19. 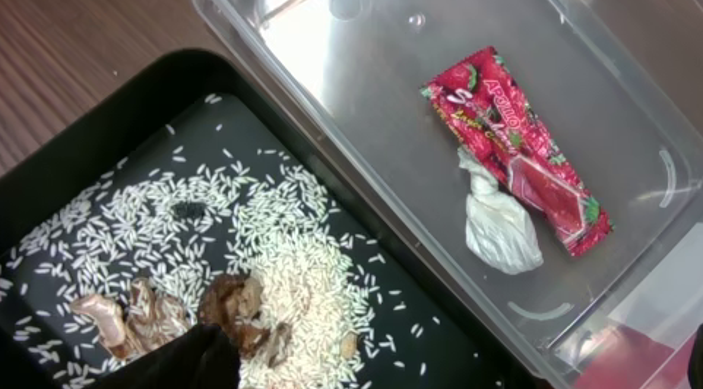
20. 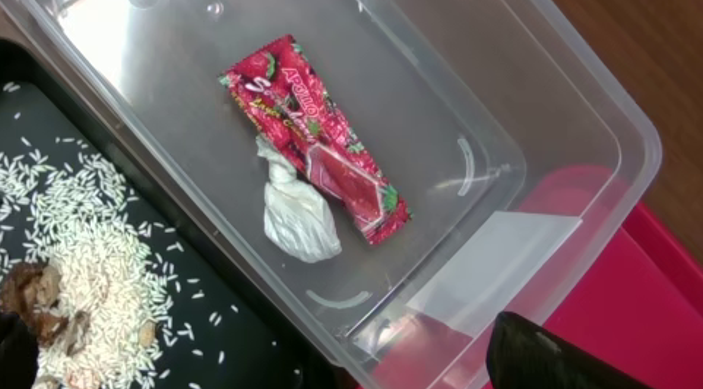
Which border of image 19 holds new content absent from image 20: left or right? Left
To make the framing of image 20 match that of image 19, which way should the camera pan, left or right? Left
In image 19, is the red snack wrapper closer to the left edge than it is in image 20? No
